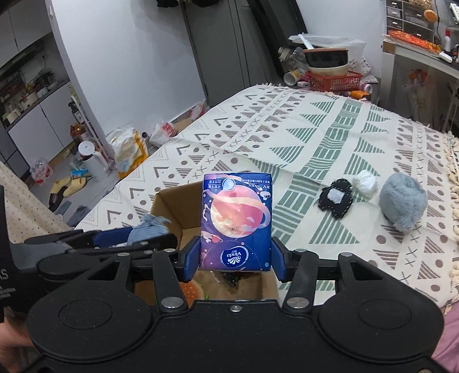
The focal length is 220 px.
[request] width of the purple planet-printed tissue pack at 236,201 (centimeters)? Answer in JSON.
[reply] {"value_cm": 4}
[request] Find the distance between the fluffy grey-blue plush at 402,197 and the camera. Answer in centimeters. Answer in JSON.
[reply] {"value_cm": 24}
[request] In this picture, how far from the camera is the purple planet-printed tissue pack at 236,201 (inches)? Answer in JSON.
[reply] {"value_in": 5}
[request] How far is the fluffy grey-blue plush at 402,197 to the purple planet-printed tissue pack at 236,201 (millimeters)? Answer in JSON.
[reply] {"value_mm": 257}
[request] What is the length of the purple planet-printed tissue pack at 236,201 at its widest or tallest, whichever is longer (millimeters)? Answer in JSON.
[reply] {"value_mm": 62}
